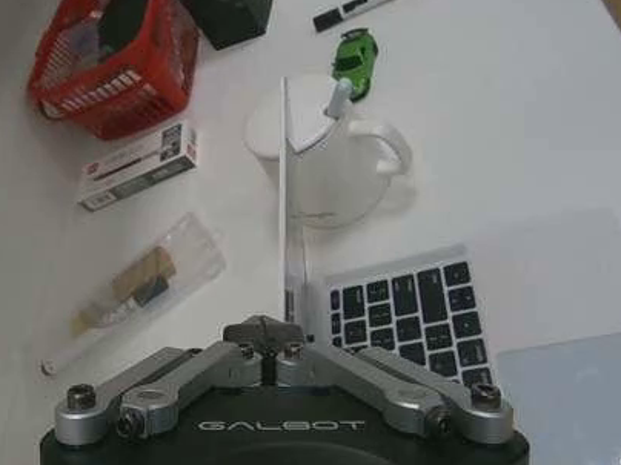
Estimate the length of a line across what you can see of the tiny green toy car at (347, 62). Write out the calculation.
Actual size ≈ 3.9 cm
Edge pixels: (334, 59), (373, 68)
Size in the image = √((373 − 334)² + (68 − 59)²) = 40 px
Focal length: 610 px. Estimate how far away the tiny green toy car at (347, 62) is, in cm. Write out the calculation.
Distance from the camera = focal length × actual size ÷ size in the image = 610 × 3.9 ÷ 40 = 59.5 cm
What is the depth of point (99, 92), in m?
0.676
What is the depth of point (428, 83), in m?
0.540
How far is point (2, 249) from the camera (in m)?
0.623
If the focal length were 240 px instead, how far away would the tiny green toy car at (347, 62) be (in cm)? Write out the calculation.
Distance from the camera = focal length × actual size ÷ size in the image = 240 × 3.9 ÷ 40 = 23.4 cm
